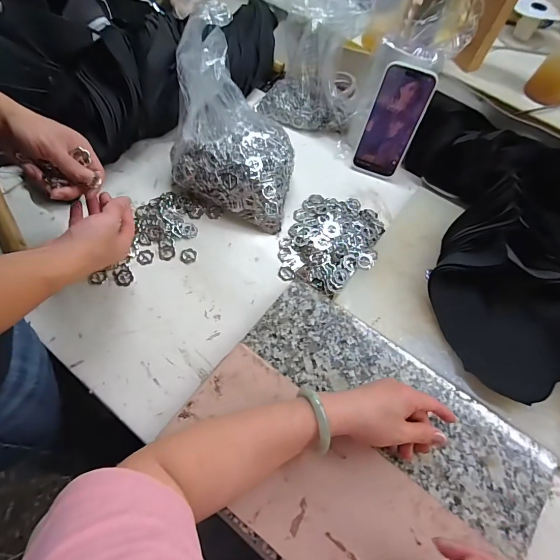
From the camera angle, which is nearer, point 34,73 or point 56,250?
point 56,250

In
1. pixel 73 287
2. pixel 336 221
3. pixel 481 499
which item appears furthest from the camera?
pixel 336 221

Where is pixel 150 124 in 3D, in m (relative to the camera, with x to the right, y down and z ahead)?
(-0.219, -0.263, 0.588)

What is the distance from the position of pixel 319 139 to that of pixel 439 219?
0.864ft

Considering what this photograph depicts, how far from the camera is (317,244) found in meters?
0.546

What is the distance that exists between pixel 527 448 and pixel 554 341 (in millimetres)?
144

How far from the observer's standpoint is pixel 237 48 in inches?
26.26

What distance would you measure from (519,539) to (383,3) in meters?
0.828

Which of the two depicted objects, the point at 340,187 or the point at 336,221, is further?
the point at 340,187

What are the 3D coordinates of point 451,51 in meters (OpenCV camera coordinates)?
(0.256, -0.343, 0.546)

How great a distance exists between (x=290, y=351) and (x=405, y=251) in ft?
0.797

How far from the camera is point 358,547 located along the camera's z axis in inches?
14.17

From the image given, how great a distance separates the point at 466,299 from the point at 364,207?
22.0 centimetres

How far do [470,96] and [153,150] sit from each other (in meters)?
0.564

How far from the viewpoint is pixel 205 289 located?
51.0cm

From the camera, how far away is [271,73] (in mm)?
782

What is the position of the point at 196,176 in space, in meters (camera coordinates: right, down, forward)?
(-0.130, -0.160, 0.539)

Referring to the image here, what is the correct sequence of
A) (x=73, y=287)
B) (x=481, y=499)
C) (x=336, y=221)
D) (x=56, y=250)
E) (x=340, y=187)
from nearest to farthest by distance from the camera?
(x=56, y=250) → (x=481, y=499) → (x=73, y=287) → (x=336, y=221) → (x=340, y=187)

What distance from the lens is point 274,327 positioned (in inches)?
18.29

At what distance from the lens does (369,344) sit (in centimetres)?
46.6

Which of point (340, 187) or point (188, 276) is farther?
point (340, 187)

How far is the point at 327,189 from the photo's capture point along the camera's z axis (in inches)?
24.34

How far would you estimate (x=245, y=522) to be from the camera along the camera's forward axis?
1.164 ft
